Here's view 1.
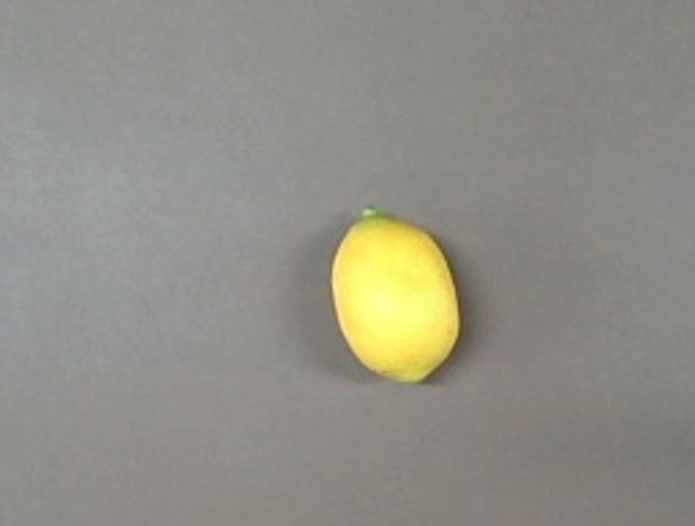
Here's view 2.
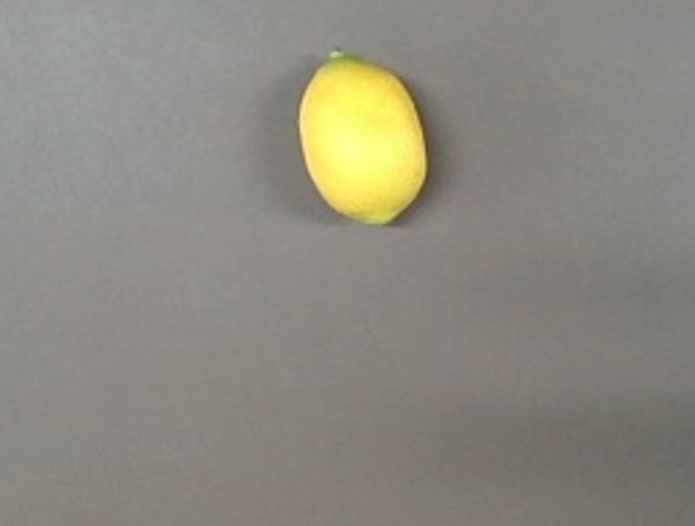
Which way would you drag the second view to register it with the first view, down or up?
Down.
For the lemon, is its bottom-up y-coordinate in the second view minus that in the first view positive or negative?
Positive.
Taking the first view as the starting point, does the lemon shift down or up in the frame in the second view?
Up.
